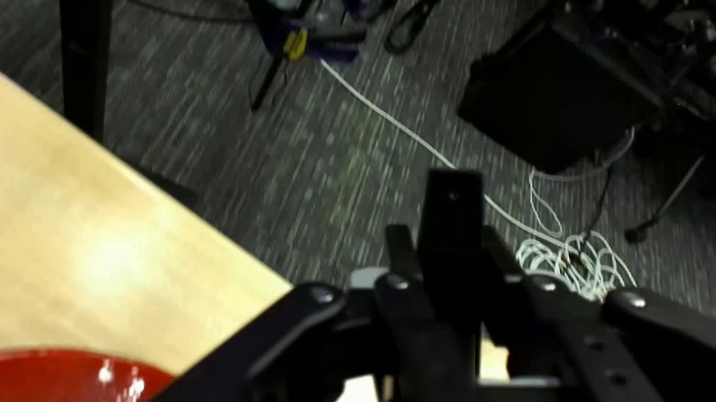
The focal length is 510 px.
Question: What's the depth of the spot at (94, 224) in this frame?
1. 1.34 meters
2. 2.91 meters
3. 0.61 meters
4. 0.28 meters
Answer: 4

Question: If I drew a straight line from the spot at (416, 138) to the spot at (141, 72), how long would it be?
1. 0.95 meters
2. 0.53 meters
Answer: 1

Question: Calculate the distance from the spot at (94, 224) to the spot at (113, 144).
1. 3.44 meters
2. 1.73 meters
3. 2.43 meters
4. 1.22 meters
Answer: 4

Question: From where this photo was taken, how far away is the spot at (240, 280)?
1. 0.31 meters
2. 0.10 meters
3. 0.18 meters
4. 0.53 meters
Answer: 1

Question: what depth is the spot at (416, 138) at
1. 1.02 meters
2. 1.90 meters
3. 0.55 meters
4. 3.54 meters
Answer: 2

